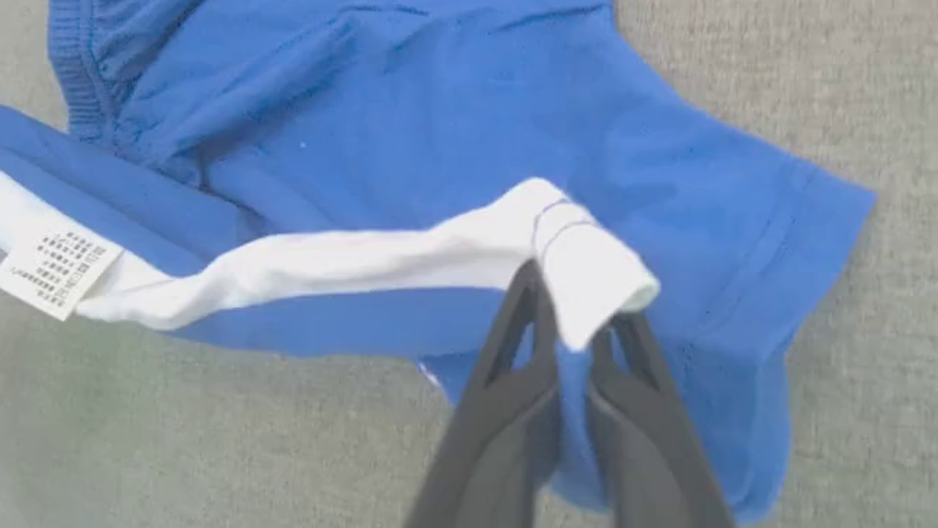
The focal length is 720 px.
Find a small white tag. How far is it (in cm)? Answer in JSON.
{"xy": [51, 270], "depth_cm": 19.5}
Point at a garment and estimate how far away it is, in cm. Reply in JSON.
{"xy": [360, 86], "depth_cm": 22.4}
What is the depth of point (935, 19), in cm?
15.7
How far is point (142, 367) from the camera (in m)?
0.262
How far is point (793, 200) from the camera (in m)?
0.155
